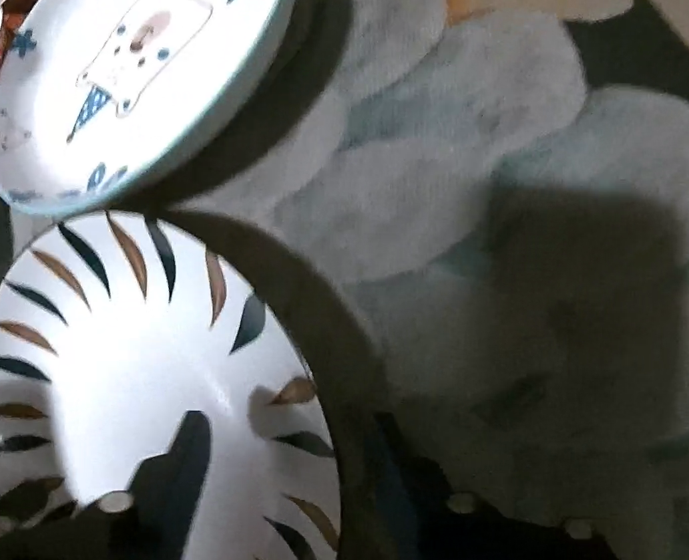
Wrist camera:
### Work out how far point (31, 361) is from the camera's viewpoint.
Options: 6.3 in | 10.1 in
6.3 in

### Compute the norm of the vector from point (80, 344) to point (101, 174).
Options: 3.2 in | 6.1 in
3.2 in

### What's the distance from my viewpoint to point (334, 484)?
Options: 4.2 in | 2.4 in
4.2 in

